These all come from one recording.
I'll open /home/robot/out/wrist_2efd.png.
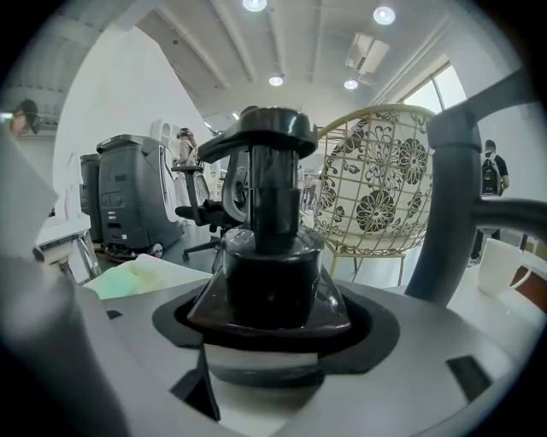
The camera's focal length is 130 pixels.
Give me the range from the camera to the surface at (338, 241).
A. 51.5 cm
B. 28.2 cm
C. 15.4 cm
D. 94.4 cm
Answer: B.
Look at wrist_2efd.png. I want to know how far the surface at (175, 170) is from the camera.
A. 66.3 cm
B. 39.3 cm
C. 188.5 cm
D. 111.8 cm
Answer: A.
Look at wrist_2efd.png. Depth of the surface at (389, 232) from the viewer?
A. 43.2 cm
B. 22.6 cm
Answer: B.
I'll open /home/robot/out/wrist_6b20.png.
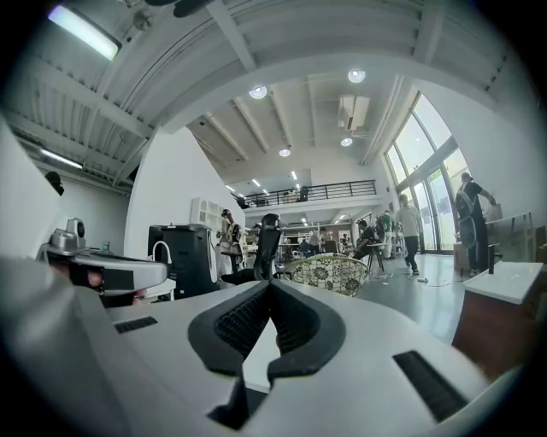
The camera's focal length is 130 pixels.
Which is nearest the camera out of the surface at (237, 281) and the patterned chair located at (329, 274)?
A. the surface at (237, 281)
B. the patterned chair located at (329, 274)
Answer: B.
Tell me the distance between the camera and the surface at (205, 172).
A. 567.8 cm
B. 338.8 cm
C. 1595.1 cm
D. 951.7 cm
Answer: B.
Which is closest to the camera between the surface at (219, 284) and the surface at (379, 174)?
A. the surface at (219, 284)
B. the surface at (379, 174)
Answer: A.
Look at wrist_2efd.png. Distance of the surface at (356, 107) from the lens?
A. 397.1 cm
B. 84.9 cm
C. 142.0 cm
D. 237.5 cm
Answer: A.
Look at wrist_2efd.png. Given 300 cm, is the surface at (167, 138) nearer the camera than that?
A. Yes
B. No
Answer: A.
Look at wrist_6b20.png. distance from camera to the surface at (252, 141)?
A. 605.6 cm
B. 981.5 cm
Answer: A.
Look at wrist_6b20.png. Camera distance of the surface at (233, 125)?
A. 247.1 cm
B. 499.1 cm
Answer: B.
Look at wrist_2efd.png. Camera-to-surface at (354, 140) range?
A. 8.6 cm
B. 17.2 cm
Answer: B.
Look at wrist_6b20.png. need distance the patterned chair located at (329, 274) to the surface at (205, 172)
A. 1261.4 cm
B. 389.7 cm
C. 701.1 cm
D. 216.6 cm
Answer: B.
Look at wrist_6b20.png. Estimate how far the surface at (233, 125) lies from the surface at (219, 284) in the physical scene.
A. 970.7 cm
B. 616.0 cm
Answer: B.
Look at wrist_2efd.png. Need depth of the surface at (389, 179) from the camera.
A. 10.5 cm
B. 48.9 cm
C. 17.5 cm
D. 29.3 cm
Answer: C.
